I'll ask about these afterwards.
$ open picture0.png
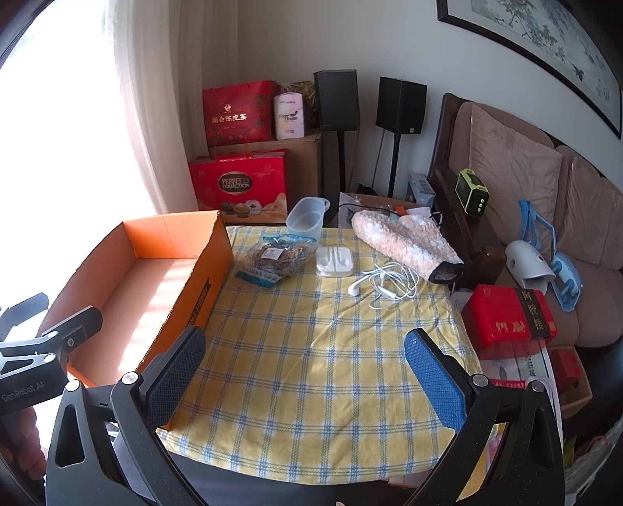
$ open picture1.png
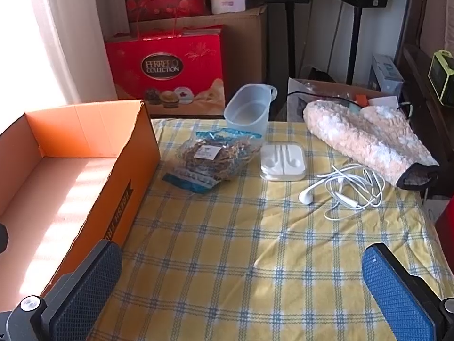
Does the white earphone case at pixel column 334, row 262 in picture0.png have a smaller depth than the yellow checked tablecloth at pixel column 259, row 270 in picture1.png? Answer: no
